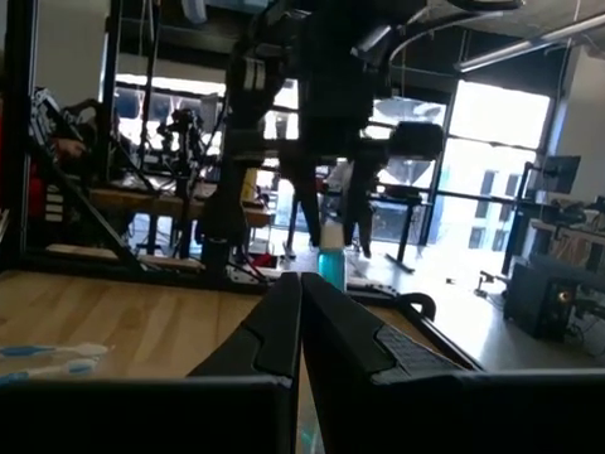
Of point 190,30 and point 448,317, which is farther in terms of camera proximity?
point 190,30

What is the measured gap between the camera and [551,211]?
3.67m

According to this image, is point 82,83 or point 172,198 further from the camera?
point 82,83

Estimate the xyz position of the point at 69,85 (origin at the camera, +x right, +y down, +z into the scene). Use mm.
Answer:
(-1939, -1182, 3230)

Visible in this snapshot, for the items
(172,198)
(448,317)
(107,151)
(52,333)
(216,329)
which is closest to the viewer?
(52,333)

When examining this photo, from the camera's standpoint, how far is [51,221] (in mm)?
1660

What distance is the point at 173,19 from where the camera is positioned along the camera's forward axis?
4.06 meters

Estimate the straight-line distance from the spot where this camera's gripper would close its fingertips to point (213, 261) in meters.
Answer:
0.68

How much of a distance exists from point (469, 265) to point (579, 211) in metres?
1.23

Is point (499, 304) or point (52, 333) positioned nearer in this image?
point (52, 333)

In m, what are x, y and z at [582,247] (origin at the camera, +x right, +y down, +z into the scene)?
(2.204, 0.164, 3.405)

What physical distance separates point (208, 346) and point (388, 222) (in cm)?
429.0

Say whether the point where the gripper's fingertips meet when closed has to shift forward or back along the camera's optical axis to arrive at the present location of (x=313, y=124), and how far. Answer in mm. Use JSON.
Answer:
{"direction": "forward", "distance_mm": 236}

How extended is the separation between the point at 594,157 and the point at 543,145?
1.598 ft

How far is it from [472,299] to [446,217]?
1.35 meters

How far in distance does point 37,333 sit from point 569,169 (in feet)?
13.72

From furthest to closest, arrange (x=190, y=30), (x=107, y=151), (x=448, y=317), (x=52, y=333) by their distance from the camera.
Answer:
(x=190, y=30) > (x=448, y=317) > (x=107, y=151) > (x=52, y=333)

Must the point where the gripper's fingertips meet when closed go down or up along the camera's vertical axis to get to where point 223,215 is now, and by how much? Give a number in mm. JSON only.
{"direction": "up", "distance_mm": 39}

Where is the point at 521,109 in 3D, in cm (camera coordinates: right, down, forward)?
(243.8, -132.3, 476.5)

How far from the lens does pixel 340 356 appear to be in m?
0.07

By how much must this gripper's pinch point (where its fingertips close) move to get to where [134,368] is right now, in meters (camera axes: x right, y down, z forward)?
(-0.196, 0.146, 0.347)

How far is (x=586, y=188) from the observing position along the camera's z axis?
4.42 m

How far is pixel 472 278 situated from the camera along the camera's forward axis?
416.7cm

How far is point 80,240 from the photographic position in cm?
166.5

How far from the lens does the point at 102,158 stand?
1.86 meters

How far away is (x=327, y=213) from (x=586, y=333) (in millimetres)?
3518

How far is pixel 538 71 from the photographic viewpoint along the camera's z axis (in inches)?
184.73
